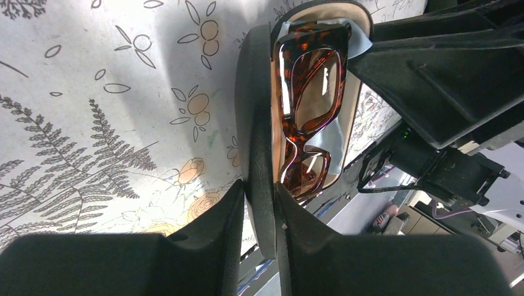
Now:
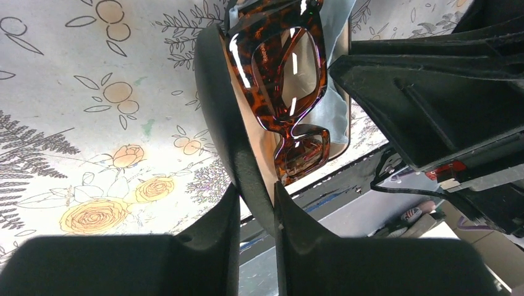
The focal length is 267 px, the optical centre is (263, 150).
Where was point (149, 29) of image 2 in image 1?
[231, 45]
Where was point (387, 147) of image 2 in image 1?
[368, 151]
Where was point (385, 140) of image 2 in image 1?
[366, 145]
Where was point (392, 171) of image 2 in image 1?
[372, 174]
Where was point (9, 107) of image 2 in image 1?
[116, 121]
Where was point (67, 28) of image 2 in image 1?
[178, 44]
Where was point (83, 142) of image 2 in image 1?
[161, 157]
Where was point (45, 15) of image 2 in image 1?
[166, 33]
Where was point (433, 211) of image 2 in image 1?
[398, 213]
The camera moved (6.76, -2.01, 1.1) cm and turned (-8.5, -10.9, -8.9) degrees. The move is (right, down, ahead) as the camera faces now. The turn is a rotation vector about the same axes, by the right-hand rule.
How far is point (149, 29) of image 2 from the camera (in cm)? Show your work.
Same point in image 1: (231, 45)
Lens distortion: small
Without the rotation = (231, 45) rotated by (8.5, 10.9, 8.9) degrees = (303, -4)
Disparity in x = 303 − 149 = 154 px
Pixels from centre = 303 − 263 = 40 px
Depth = (focal length × move right − pixels from centre × move ahead) ÷ disparity = (267 × 6.76 − 40 × 1.1) ÷ 154 = (1804.92 − 44) ÷ 154 = 1760.92 ÷ 154 = 11.4 cm
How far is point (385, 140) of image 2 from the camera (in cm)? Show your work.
Same point in image 1: (366, 145)
Lens distortion: small
Without the rotation = (366, 145) rotated by (8.5, 10.9, 8.9) degrees = (434, 125)
Disparity in x = 434 − 385 = 49 px
Pixels from centre = 434 − 263 = 171 px
Depth = (focal length × move right − pixels from centre × move ahead) ÷ disparity = (267 × 6.76 − 171 × 1.1) ÷ 49 = (1804.92 − 188.1) ÷ 49 = 1616.82 ÷ 49 = 33.0 cm
